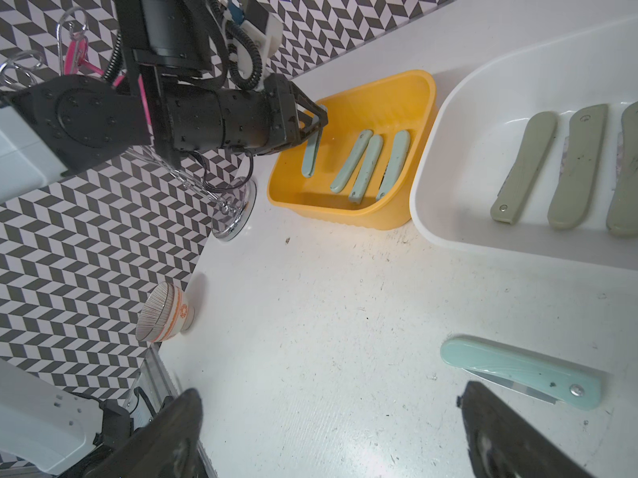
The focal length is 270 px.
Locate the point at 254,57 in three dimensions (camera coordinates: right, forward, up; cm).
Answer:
(-6.9, 28.5, 17.8)

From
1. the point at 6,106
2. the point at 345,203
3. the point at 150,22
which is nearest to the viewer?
the point at 6,106

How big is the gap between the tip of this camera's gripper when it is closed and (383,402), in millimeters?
205

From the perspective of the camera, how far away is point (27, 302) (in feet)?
1.69

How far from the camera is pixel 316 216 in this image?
37.5cm

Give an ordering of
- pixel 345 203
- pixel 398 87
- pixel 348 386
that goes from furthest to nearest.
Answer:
pixel 345 203
pixel 398 87
pixel 348 386

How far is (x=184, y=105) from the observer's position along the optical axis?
0.25m

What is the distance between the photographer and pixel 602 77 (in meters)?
0.23

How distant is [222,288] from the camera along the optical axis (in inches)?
20.63

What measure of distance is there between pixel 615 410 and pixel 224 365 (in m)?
0.44

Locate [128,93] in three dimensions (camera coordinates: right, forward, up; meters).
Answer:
(-0.169, 0.233, 0.120)

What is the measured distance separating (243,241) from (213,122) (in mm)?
299

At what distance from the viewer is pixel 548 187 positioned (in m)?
0.25

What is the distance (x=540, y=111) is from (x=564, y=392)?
0.24 m

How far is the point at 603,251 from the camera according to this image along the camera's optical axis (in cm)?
21.0

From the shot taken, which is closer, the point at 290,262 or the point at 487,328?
the point at 487,328

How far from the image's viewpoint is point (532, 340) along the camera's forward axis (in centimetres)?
21.4

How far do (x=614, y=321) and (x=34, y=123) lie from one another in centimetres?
44.0

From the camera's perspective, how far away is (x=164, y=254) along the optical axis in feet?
2.19

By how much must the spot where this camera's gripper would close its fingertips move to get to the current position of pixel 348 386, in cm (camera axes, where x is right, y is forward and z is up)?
(3.1, 19.7, -9.7)

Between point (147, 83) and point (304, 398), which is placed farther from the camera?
point (304, 398)

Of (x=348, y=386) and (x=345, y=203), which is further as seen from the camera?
(x=345, y=203)

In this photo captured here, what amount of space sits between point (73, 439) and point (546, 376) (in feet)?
1.64

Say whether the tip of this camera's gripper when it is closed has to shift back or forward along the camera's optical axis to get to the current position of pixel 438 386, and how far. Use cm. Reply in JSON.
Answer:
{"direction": "forward", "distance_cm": 14.6}

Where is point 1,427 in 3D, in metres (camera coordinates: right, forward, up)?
(-0.345, 0.271, -0.190)

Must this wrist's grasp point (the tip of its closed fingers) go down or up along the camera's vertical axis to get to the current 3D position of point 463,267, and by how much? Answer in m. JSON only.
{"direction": "up", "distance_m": 0.027}

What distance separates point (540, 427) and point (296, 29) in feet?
2.27
